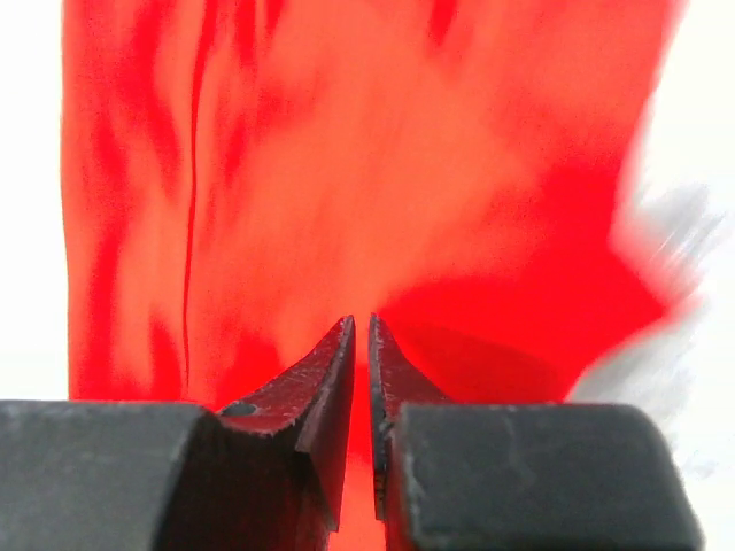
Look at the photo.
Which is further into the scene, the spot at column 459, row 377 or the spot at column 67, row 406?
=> spot at column 459, row 377
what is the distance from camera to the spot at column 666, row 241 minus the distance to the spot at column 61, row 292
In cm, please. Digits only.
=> -7.7
